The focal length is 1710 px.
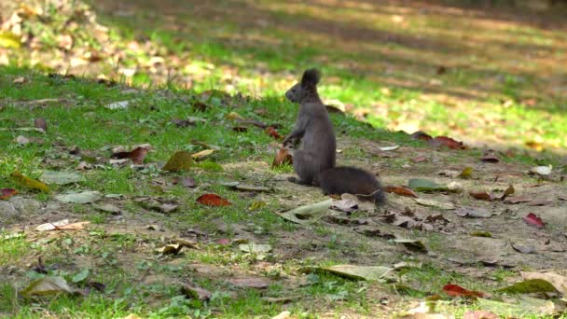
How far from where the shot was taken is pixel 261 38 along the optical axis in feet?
91.8

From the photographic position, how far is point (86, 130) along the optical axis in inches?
477

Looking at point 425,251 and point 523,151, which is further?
point 523,151

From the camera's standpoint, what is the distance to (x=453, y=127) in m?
19.6

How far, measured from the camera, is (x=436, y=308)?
7.16 meters

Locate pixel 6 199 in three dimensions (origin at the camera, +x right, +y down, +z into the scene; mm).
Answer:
(-1418, 203, 8766)

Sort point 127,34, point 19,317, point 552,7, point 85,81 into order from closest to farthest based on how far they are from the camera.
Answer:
point 19,317 → point 85,81 → point 127,34 → point 552,7

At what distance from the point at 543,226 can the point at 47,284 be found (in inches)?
157

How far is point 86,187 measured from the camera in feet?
31.3

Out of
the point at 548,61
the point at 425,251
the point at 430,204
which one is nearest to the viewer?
the point at 425,251

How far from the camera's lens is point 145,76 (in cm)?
1970

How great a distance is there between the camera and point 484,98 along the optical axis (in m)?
23.3

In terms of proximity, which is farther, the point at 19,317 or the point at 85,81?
the point at 85,81

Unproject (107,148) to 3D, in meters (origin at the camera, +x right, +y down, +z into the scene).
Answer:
(-1.16, -0.07, 11.32)

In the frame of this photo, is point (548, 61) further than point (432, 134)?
Yes

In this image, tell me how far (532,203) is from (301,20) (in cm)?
2249

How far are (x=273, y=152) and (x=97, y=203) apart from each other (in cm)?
344

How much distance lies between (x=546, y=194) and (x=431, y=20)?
26.7 metres

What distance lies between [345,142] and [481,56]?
16852 millimetres

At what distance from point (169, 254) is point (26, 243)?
0.65 m

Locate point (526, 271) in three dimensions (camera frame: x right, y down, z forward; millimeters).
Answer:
(1168, 540, 8219)

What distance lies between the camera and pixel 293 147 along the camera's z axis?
12727 mm

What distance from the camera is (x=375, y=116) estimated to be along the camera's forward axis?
19.4 metres
